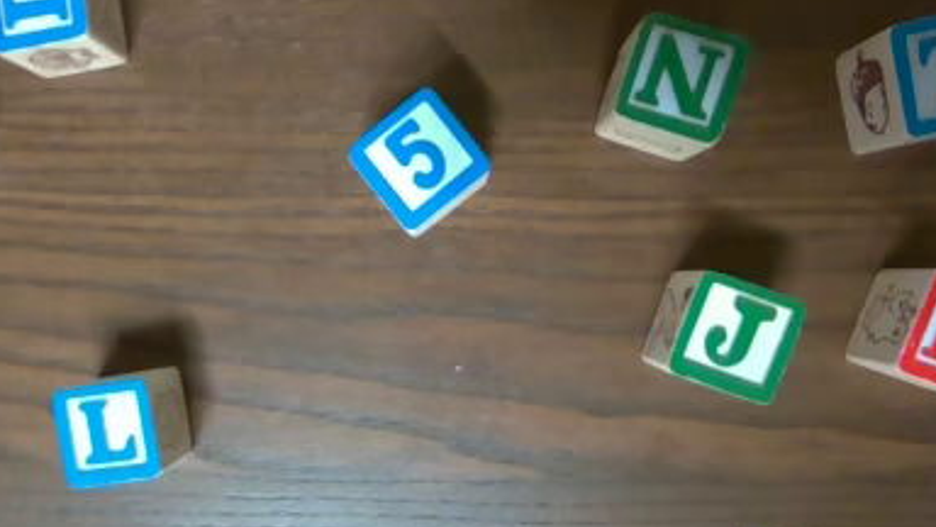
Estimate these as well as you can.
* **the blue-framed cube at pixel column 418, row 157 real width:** 0.031 m.
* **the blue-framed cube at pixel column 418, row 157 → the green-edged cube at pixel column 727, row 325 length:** 0.097 m.
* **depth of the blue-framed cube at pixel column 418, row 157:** 0.221 m.
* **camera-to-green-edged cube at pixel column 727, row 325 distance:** 0.216 m.
